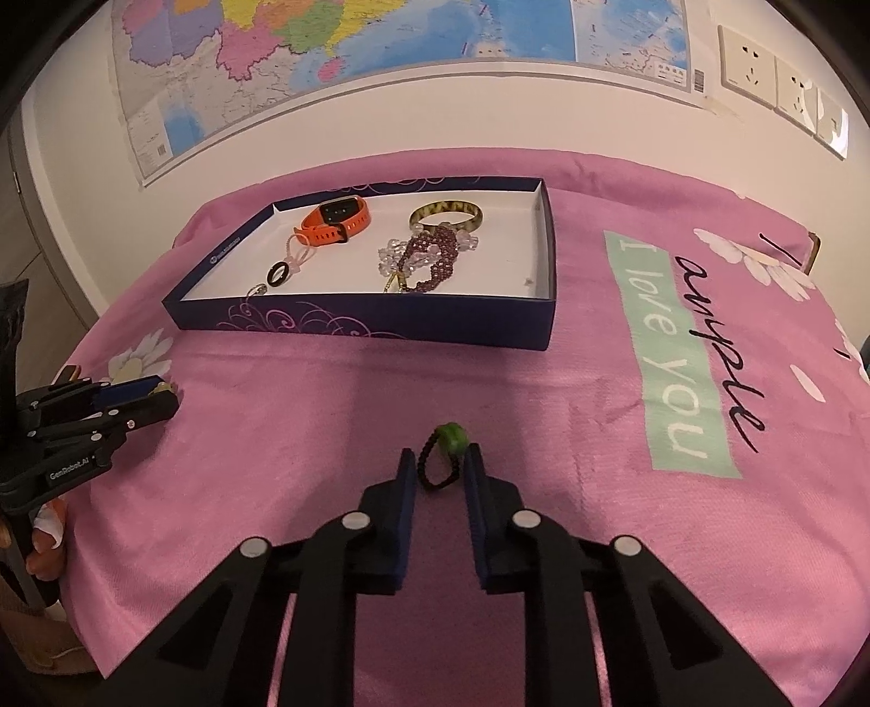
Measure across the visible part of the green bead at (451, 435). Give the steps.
Actual size ≈ 1.4 cm
Edges: (448, 422), (457, 457)
Size in pixels = sqrt((457 - 448)^2 + (457 - 422)^2) = 36 px
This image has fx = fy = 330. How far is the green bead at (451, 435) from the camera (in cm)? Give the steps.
Depth = focal length * actual size / size in pixels = 330 * 1.4 / 36 = 12.8 cm
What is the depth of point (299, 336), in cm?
19.4
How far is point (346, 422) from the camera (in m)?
0.149
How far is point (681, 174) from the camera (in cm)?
25.6
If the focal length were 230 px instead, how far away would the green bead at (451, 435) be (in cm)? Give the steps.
Depth = focal length * actual size / size in pixels = 230 * 1.4 / 36 = 8.9 cm
